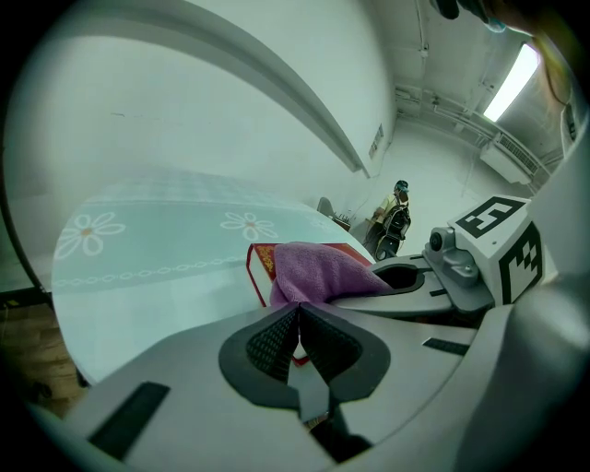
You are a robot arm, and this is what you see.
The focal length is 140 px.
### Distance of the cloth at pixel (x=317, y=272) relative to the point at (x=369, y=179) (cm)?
Around 297.2 cm.

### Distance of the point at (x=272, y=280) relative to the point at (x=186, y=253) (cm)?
Around 15.4 cm.

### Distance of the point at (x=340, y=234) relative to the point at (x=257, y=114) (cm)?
Around 82.9 cm.

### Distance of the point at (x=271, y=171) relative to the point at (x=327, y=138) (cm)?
Around 73.3 cm.

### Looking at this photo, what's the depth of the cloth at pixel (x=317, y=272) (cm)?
Around 12.9 cm.

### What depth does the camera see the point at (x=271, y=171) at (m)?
Around 0.980 m.

